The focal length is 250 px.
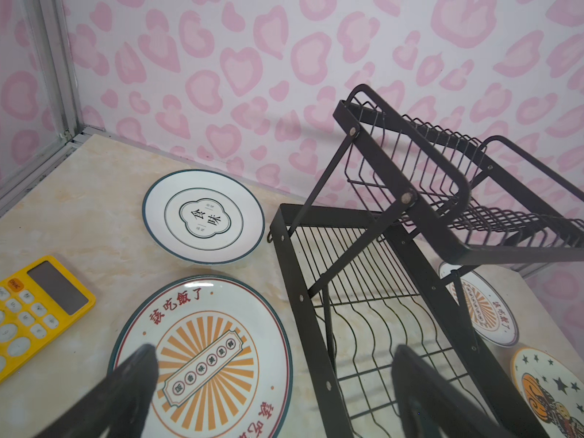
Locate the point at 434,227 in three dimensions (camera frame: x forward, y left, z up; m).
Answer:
(0.189, -0.104, -0.006)

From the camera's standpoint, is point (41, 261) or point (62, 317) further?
point (41, 261)

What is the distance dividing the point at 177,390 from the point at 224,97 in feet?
1.414

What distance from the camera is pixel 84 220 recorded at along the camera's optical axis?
32.8 cm

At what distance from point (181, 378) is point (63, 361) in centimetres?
11.8

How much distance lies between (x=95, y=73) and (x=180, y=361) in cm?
48.0

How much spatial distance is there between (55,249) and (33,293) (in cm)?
6.7

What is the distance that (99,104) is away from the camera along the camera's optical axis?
0.446m

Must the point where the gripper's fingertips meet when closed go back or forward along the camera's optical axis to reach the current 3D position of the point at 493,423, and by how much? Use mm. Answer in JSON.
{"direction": "back", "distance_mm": 31}

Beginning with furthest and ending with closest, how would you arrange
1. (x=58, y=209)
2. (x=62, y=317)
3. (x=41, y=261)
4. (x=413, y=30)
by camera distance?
(x=413, y=30) → (x=58, y=209) → (x=41, y=261) → (x=62, y=317)

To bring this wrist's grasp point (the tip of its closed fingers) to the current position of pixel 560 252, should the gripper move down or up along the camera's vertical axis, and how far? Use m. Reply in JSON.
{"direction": "up", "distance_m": 0.022}

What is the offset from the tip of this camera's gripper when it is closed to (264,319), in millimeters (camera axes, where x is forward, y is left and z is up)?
(237, 29, -77)

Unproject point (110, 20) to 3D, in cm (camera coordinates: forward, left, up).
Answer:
(36.7, 29.0, 29.5)

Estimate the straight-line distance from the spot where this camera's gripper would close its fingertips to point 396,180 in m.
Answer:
0.180

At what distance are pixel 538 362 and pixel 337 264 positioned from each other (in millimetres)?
516

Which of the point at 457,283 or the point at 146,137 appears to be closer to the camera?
the point at 457,283

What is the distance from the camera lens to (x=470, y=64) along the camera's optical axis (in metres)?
0.437

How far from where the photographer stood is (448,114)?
1.600 ft

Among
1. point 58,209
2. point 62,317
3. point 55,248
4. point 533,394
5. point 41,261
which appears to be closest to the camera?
point 62,317

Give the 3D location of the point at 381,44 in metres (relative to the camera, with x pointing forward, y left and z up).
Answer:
(0.411, -0.144, 0.264)

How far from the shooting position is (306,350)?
31.4 centimetres

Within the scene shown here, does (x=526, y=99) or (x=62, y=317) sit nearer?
(x=62, y=317)

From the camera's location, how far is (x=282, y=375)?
11.60 inches

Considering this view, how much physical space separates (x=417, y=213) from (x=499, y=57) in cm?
41.3

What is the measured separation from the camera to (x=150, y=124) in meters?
0.474

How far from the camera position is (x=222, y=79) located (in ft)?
1.409

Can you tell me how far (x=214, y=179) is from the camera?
46.5 cm
